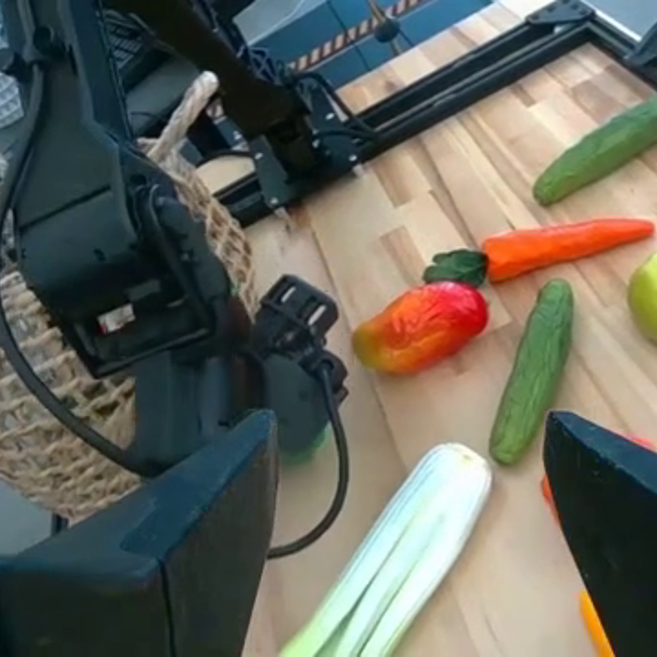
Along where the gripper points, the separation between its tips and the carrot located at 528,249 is 16 in.
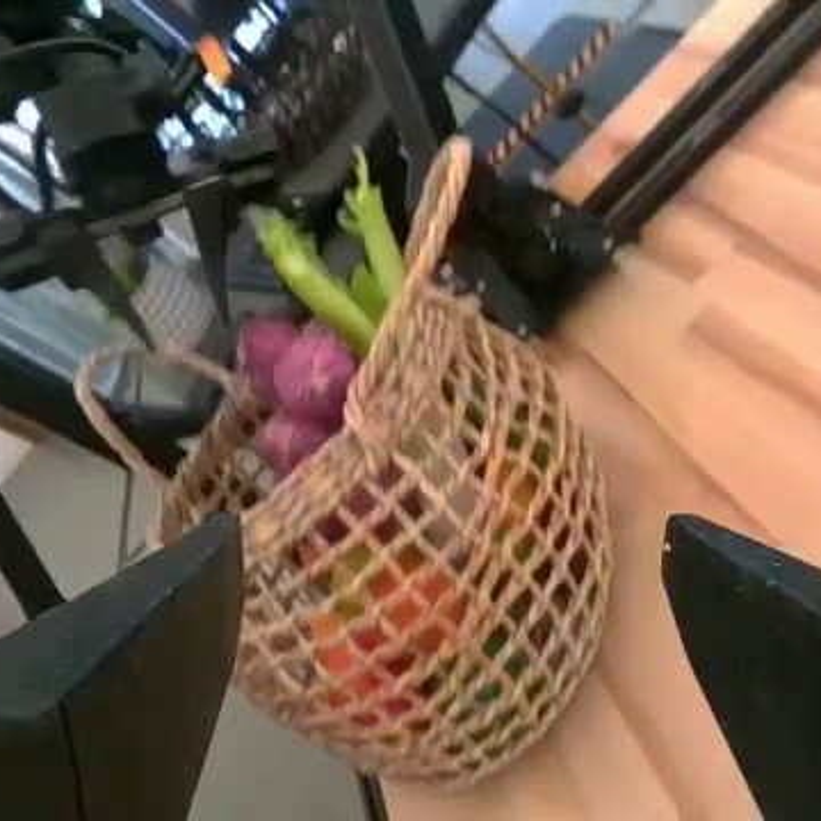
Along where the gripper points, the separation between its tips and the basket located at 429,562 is 10 in.
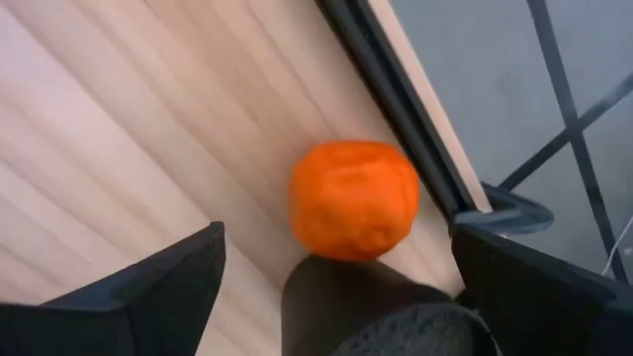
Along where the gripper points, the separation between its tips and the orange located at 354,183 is 2 in.
